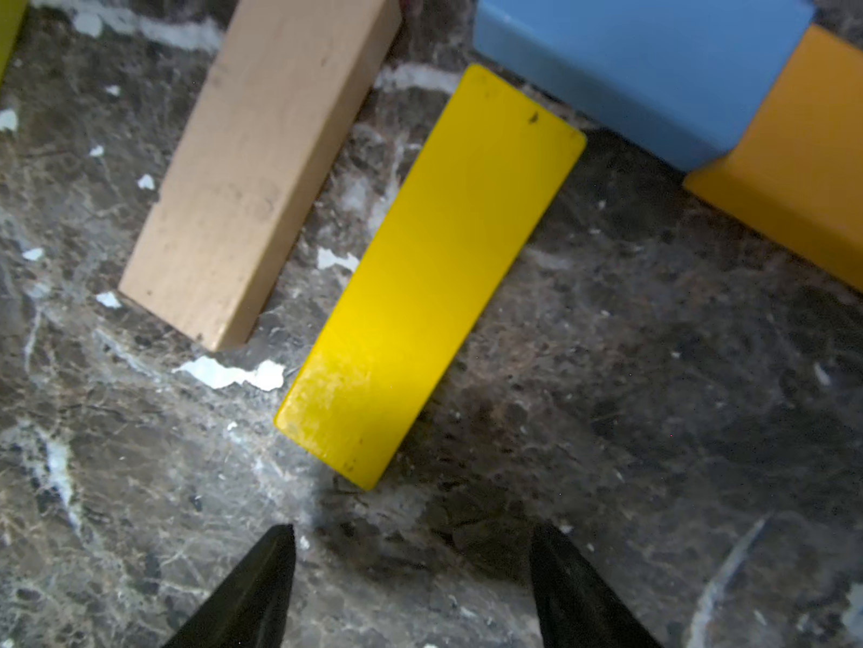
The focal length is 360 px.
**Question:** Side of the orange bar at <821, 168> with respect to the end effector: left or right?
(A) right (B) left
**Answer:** A

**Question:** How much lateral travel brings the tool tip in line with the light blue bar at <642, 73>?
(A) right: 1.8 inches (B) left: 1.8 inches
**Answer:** A

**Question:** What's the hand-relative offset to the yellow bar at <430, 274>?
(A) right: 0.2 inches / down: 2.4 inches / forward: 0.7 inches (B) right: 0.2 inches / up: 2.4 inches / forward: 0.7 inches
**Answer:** B

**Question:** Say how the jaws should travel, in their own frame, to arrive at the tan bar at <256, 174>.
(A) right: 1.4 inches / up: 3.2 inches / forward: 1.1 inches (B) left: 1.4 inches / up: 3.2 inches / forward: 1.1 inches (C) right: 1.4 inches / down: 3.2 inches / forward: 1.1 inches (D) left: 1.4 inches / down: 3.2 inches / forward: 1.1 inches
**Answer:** B

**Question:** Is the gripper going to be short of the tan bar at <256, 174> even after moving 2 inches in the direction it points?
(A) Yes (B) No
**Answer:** B

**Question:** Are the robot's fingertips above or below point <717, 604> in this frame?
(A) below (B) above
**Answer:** B

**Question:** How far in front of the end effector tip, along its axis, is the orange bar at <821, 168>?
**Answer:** 0.7 inches

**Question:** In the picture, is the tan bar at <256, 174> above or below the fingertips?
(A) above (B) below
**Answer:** A

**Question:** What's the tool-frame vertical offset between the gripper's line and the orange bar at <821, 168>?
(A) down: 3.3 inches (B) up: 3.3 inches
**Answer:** B

